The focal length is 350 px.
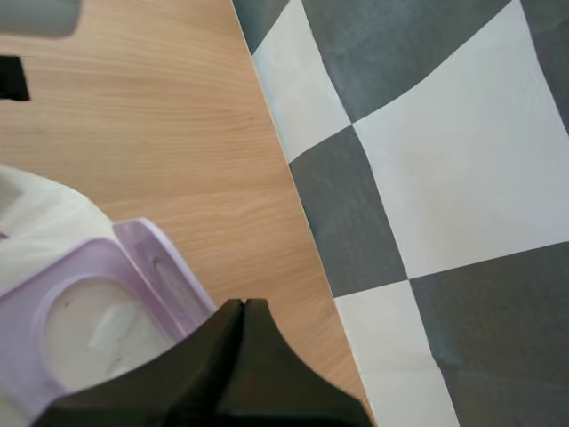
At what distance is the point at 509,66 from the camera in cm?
21.7

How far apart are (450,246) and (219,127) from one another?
233 millimetres

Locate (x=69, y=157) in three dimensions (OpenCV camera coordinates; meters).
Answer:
(-0.154, -0.043, 0.243)

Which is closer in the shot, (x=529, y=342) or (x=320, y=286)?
(x=529, y=342)

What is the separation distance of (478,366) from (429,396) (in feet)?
0.206

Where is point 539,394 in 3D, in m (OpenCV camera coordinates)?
(0.160, 0.113, 0.217)

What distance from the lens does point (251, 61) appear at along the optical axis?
399 mm

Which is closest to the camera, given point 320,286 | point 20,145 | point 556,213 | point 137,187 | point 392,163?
point 556,213

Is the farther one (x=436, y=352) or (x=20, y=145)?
(x=436, y=352)

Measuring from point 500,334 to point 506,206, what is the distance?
3.49 inches

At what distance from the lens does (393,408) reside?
322mm

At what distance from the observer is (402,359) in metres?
0.311

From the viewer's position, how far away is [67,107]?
9.96 inches

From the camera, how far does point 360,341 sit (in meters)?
0.341

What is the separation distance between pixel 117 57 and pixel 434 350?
366 millimetres

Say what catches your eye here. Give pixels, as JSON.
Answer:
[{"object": "lid", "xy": [164, 268]}]

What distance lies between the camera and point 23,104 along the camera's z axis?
0.772ft

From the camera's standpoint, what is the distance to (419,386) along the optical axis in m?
0.301
